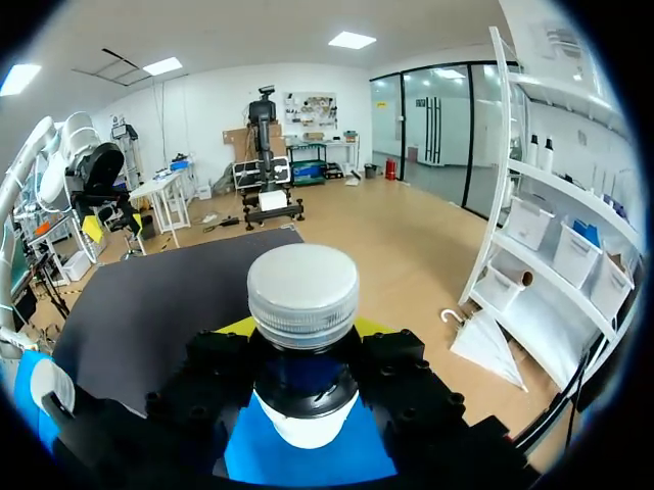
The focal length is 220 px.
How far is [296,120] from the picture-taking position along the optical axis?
3.903m

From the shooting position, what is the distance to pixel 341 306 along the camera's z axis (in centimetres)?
7.4

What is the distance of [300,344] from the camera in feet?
0.250

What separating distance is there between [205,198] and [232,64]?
104.80 inches

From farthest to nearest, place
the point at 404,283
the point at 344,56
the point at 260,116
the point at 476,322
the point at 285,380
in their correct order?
the point at 344,56
the point at 260,116
the point at 404,283
the point at 476,322
the point at 285,380

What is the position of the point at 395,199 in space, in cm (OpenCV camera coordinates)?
(124.2, -60.0, 310.8)

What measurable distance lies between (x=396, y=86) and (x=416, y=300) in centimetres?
413.9

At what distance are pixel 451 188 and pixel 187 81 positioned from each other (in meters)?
5.077

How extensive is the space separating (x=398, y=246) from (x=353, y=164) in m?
3.133

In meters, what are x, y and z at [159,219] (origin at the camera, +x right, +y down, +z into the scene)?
(-2.057, -0.251, 2.338)

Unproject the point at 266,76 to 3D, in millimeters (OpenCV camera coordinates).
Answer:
(-935, -3153, 3232)

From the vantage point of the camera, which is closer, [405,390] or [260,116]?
[405,390]

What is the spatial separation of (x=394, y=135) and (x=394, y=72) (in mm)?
1402

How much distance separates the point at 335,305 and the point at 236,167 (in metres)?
3.727

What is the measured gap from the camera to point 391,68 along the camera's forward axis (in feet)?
10.481

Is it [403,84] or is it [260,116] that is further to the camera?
[403,84]

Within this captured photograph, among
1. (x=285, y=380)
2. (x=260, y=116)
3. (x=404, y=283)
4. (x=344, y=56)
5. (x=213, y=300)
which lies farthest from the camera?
(x=344, y=56)

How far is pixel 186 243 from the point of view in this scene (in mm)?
2183

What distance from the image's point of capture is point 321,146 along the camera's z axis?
13.041ft

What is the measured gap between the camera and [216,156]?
11.824 feet

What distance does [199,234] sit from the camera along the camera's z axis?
92.80 inches

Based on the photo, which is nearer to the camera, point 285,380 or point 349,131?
point 285,380

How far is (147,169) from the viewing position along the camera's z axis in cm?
312.2
